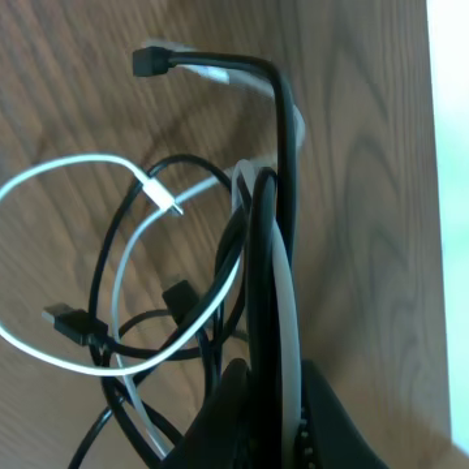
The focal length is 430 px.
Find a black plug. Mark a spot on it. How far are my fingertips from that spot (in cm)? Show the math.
Where the fingertips would meet: at (269, 384), depth: about 9.5 cm
Black plug: at (150, 59), depth: about 23.3 cm
Forward = object depth - fingertip depth = 23.3 - 9.5 = 13.8 cm
Right of the fingertips: about -6.7 cm
Down from the fingertips: about -13.1 cm
Total distance = sqrt(forward^2 + right^2 + down^2) = sqrt(13.8^2 + (-6.7)^2 + (-13.1)^2) = 20.2 cm
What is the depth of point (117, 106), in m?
0.24
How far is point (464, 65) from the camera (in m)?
0.37
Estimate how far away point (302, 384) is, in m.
0.08
